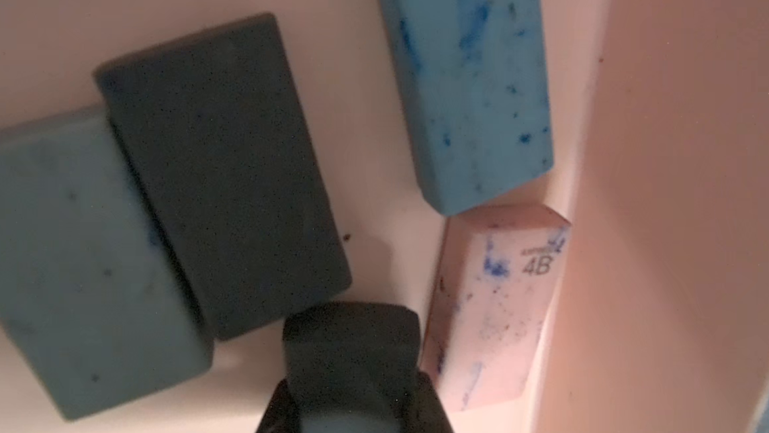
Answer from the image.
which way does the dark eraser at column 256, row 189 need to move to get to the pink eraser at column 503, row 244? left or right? right
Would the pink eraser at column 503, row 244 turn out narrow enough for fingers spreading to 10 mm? no
